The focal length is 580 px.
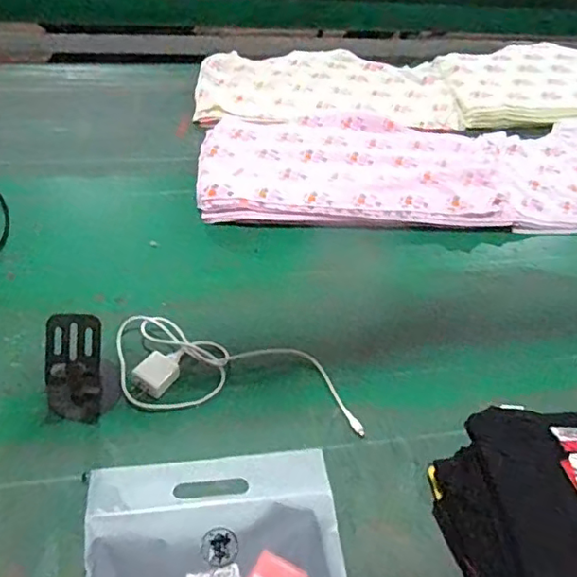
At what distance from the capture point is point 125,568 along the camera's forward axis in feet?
1.742

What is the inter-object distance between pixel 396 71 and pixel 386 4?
719mm

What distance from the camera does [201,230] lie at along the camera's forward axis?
86.5 cm

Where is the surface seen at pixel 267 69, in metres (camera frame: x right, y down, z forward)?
(-0.042, -0.434, 1.152)

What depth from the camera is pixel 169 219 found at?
87.1 cm

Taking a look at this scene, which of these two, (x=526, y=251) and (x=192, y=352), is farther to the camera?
(x=526, y=251)

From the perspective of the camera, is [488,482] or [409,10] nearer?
[488,482]

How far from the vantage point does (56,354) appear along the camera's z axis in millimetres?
625

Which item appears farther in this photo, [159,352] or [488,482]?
[159,352]

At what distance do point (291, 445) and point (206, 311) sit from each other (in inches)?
8.40

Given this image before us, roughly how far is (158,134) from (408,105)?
474 millimetres

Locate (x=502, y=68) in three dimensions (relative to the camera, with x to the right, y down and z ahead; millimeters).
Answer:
(441, -453, 1198)

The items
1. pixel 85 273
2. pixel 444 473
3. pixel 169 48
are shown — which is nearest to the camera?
pixel 444 473

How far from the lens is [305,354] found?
0.738 meters

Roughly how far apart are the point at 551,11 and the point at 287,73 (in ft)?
3.941

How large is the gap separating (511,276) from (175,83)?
69.5cm

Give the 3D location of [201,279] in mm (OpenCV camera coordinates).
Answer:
(-119, -12, 801)

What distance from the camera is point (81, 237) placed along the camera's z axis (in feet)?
2.725

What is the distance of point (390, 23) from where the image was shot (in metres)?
1.811

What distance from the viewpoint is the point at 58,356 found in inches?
24.65

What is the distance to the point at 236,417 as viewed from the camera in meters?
0.673

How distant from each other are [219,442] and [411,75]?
87.5cm

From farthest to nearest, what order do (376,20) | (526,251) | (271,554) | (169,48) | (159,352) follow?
(376,20) → (169,48) → (526,251) → (159,352) → (271,554)
